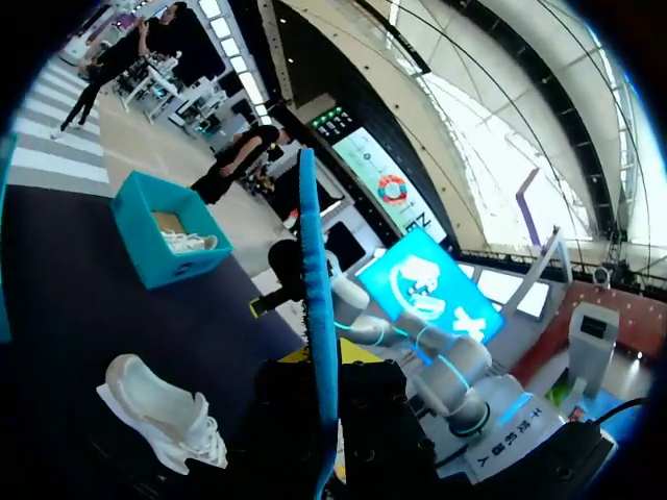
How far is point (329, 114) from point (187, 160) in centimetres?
512.1

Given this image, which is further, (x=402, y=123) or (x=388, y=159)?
(x=388, y=159)

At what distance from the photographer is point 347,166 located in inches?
275.00

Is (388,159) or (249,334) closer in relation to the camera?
(249,334)

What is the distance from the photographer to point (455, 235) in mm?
5777

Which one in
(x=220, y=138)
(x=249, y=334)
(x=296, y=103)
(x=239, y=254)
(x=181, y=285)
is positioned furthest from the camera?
(x=296, y=103)

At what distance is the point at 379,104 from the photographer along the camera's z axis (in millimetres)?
5766

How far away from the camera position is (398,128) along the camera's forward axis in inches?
223.63

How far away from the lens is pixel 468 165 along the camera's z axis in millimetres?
4495

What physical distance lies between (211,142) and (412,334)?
7.712 meters

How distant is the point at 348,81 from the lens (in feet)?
18.978

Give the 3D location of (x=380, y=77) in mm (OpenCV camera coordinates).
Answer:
(1434, -5150, 4733)

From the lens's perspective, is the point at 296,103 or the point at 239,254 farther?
the point at 296,103

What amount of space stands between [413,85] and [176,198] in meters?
6.805

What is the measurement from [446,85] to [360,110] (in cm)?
302.8

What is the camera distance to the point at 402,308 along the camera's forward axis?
1.486 metres

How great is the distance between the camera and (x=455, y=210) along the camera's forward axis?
531.7 centimetres

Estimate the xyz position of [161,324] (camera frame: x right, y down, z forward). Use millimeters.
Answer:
(-395, 161, 380)

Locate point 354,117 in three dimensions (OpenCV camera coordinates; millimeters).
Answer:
(805, -4738, 6476)

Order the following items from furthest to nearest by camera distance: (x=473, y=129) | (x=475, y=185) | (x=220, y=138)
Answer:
1. (x=220, y=138)
2. (x=475, y=185)
3. (x=473, y=129)

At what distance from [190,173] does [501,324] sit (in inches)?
194.98

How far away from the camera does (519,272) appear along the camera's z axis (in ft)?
11.090

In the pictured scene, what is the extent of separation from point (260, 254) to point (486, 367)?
438.0 cm
